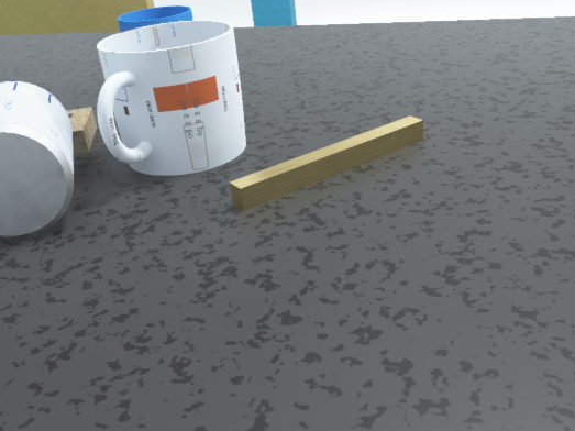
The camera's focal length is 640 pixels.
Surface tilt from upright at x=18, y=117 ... 67 degrees
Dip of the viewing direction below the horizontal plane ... 27 degrees
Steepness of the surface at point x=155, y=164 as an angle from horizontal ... 87 degrees
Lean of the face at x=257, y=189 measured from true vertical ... 1 degree
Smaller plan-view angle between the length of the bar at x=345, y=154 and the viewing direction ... 58 degrees
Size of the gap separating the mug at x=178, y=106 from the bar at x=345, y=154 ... 6.2 cm
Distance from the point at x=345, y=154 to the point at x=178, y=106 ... 11.8 cm
